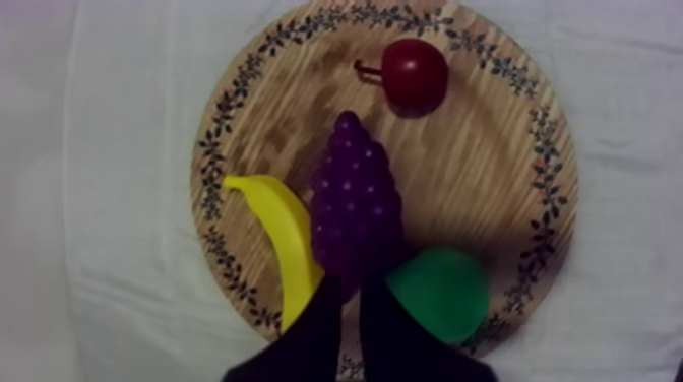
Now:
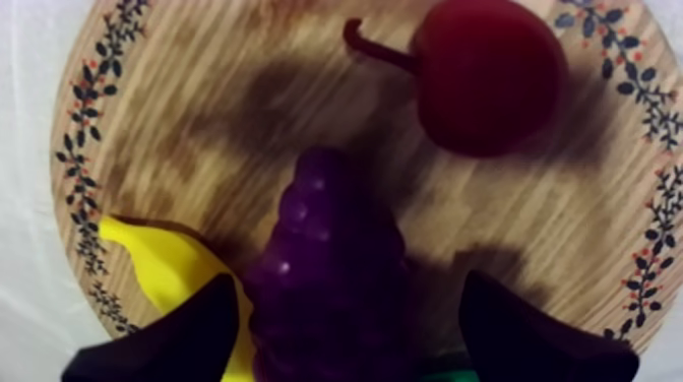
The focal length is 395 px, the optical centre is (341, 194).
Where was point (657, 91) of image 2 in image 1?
[514, 68]
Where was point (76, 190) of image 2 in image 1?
[209, 163]
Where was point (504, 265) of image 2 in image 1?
[451, 181]
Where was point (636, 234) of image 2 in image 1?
[528, 150]
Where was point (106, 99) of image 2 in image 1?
[237, 109]
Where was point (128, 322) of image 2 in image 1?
[227, 254]
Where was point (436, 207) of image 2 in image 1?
[408, 150]
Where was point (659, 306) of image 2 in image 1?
[565, 200]
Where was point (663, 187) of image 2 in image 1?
[535, 119]
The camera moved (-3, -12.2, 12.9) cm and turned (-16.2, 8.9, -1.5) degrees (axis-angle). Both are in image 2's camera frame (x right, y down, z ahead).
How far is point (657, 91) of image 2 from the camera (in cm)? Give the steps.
In image 1: (514, 68)
Lens distortion: too large to triangulate
Estimated depth: about 11.2 cm
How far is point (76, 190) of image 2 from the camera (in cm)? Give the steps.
In image 1: (209, 163)
Lens distortion: too large to triangulate
Estimated depth: about 17.3 cm
